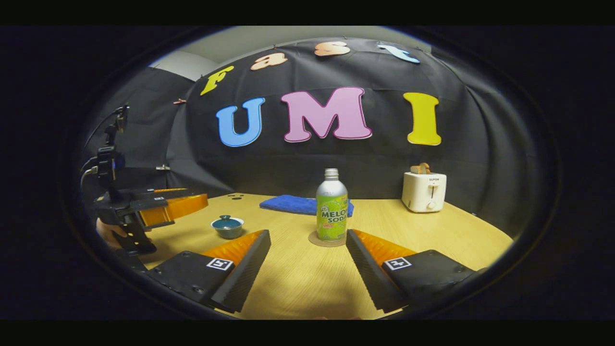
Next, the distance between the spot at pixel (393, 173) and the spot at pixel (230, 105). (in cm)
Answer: 91.2 cm.
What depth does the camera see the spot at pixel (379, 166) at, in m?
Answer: 0.561 m.
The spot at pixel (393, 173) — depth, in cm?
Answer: 55.2 cm.
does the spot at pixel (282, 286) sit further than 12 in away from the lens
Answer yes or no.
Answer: No.
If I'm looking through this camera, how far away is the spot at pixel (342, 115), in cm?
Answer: 51.5 cm.
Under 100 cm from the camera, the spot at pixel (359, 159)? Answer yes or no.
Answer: Yes.
